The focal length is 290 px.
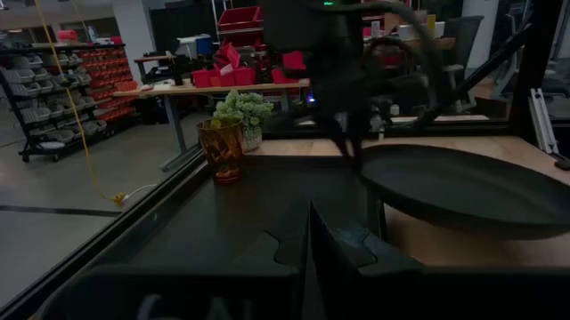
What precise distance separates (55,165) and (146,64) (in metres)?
1.736

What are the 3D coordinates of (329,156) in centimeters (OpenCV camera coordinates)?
(8.6, -1.3, 59.4)

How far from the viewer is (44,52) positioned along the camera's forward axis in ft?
11.309

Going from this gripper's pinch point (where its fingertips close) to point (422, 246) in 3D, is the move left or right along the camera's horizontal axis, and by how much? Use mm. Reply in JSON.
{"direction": "right", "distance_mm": 159}

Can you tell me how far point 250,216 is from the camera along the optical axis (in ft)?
1.492

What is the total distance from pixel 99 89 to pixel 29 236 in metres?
2.713

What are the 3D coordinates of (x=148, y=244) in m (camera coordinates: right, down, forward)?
(-0.200, 0.117, 0.412)

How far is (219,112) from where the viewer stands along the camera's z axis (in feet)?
2.238

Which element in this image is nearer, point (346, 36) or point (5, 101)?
point (346, 36)

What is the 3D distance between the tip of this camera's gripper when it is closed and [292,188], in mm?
415

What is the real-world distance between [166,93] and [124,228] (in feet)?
7.986

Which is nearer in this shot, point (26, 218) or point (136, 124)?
point (26, 218)

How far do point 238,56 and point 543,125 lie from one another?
7.319ft

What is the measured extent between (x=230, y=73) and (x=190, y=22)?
298.8 centimetres

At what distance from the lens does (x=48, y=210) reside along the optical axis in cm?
223.5

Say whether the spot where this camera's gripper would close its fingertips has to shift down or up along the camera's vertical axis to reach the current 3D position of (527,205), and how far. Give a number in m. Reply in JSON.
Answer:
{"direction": "down", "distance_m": 0.030}

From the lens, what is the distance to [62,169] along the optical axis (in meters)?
3.034

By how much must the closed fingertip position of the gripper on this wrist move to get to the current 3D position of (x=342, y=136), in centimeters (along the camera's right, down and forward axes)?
(5.5, -5.0, 23.0)

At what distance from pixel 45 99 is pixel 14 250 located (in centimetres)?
238.7

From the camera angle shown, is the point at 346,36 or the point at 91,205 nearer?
the point at 346,36

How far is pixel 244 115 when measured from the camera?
0.670 m

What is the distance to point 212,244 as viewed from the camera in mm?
399

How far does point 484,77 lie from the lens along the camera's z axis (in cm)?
65.5

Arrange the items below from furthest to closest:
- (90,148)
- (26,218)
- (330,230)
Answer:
(90,148) > (26,218) > (330,230)

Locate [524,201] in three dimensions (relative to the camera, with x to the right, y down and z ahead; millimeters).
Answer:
(275, 45, 331)

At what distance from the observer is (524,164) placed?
0.534 m

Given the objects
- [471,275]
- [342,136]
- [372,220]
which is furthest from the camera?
[372,220]
